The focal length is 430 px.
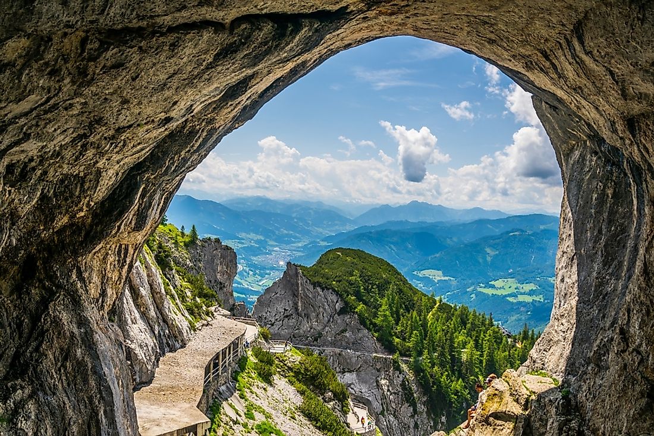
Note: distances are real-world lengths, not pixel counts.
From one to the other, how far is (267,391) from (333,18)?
2922cm

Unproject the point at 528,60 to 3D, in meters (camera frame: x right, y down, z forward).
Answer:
(5.48, -4.28, 11.74)

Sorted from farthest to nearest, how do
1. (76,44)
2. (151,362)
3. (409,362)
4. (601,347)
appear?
(409,362), (151,362), (601,347), (76,44)

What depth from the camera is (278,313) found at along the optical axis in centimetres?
7462

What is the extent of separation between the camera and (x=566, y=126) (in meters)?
16.5

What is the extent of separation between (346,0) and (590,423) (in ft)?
43.8

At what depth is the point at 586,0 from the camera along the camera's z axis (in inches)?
301

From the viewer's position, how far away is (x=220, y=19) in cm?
812

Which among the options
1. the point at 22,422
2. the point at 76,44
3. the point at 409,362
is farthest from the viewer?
the point at 409,362

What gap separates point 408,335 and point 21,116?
74.1m

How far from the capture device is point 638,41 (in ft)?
24.3

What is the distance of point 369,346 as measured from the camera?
229 feet

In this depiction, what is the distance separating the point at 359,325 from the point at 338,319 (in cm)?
372

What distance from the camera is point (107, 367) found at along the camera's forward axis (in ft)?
38.0

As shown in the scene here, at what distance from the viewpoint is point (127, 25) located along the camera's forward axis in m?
7.07

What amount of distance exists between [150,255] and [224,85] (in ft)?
80.2

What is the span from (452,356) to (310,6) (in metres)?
76.1

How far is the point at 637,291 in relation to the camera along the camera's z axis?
11.0 metres

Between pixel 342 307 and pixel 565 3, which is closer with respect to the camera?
pixel 565 3

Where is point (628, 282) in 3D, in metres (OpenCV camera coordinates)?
(8.63, 1.85, 12.36)

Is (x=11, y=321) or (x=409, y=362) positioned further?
(x=409, y=362)

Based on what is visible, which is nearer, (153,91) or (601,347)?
(153,91)

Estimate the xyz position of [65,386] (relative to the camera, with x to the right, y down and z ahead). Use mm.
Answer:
(-6184, 4003, 10203)
